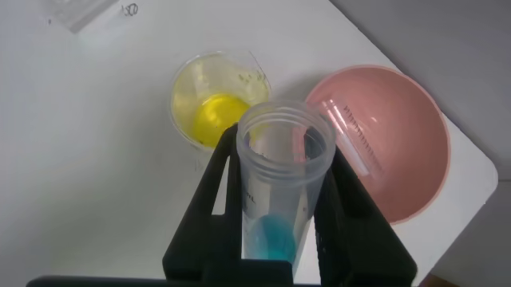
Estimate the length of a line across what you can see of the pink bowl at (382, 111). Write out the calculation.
Actual span ≈ 14.5 cm
Opposite edges: (347, 68), (434, 196)
Apparent span = √((434 - 347)² + (196 - 68)²) = 155 px
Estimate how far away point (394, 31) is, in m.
0.29
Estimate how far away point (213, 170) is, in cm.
9.5
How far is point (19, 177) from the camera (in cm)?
27.3
